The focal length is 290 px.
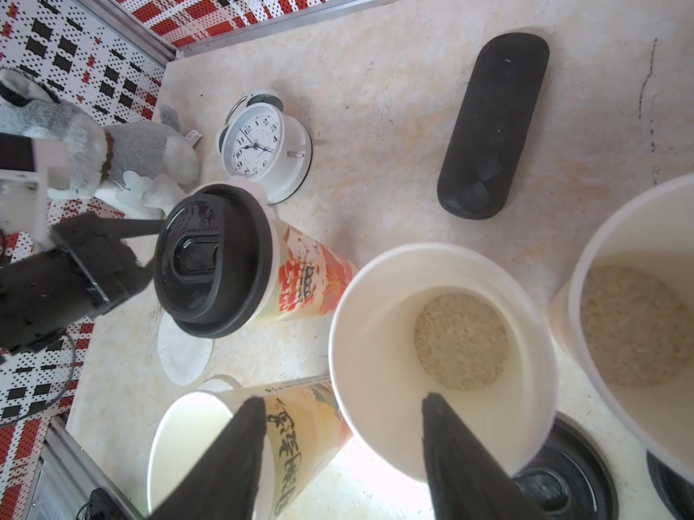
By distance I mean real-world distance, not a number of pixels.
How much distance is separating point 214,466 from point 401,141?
328mm

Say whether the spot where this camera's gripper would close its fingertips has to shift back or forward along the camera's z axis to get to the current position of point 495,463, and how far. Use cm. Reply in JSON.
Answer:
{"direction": "back", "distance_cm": 2.8}

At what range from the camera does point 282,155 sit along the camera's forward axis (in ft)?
1.136

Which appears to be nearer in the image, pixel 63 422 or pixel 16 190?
pixel 16 190

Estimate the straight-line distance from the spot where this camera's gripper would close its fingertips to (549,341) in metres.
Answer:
0.078

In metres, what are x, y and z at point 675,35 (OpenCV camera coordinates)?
(0.267, -0.171, 0.240)

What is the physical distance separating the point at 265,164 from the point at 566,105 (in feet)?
1.032

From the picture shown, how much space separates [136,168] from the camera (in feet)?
1.317

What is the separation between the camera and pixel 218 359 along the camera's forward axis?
401mm

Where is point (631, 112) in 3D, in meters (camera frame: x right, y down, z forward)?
(0.235, -0.114, 0.245)

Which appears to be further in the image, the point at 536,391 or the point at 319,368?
the point at 319,368

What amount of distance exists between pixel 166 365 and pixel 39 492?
15.76 inches

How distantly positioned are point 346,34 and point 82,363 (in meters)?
0.760

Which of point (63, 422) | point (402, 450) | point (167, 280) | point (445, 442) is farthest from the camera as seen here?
point (63, 422)

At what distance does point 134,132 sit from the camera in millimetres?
412

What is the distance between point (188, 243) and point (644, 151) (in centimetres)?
35.0

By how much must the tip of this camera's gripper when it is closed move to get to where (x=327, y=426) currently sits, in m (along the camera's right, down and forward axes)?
(-0.013, 0.068, 0.127)

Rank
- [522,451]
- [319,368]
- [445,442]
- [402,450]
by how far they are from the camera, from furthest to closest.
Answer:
[319,368] → [402,450] → [522,451] → [445,442]

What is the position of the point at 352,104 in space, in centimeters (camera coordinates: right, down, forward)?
(0.7, -18.5, 36.9)

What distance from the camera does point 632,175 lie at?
23.8 centimetres

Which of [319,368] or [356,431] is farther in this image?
[319,368]

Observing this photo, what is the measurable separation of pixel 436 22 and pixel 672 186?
33.6cm

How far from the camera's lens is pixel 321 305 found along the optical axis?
25.5 centimetres

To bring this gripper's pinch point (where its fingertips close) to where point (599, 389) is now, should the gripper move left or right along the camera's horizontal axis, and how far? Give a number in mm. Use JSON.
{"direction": "right", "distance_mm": 83}

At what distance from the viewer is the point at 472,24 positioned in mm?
317

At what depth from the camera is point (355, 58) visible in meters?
0.380

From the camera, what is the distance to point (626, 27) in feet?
0.838
